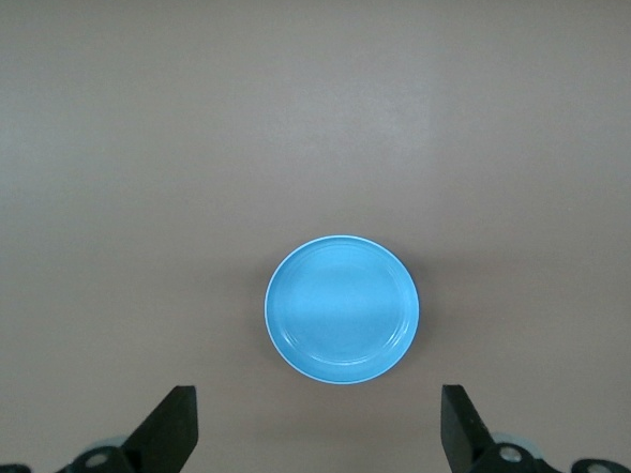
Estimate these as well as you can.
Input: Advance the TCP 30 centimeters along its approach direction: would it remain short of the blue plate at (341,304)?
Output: yes
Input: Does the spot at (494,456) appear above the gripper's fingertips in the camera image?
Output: no
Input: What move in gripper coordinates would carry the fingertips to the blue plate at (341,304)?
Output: 0.3 centimeters right, 6.1 centimeters down, 38.1 centimeters forward
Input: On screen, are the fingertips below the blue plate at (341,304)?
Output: yes
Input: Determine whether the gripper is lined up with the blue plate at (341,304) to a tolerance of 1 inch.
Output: no
